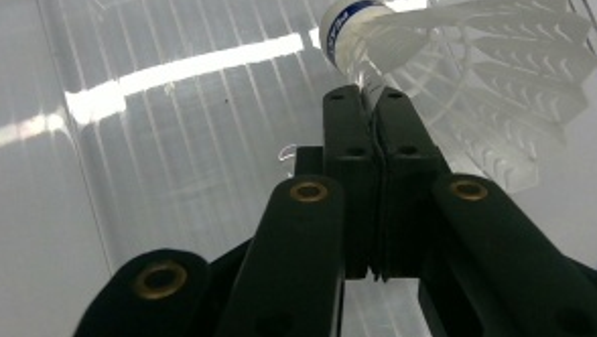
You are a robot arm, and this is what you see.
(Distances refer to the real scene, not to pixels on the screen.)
Checking: how far is the spot at x=364, y=147 from the spot at x=167, y=122? Answer in a sentence.
Answer: I get 10.8 centimeters.
Which one is more distant from the lens: the spot at x=364, y=147 or the spot at x=126, y=116? Answer in a sentence.
Answer: The spot at x=126, y=116 sits farther back.
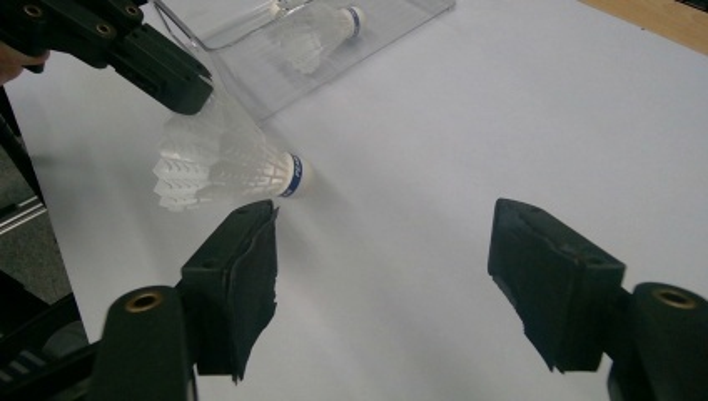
Checking: how far is the spot at x=152, y=22 from the spot at x=471, y=72? Answer in a sentence.
Answer: I get 34.6 centimeters.
Which one is more distant from the lens: the spot at x=705, y=139 or the spot at x=478, y=271? Answer in a sentence.
Answer: The spot at x=705, y=139 sits farther back.
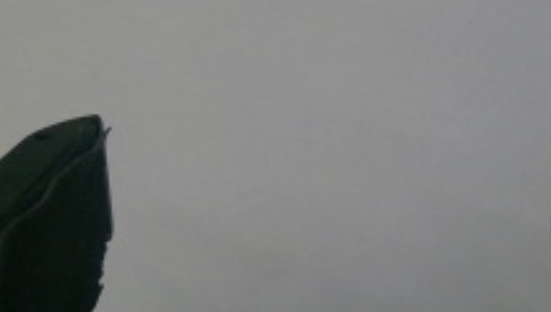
Checking: how far is the spot at x=331, y=271 from the spot at x=149, y=185? Answer in a sentence.
Answer: I get 6.6 centimeters.
Which one is more distant from the lens: the spot at x=354, y=295 or the spot at x=320, y=110? Answer in a sentence.
Answer: The spot at x=320, y=110 sits farther back.
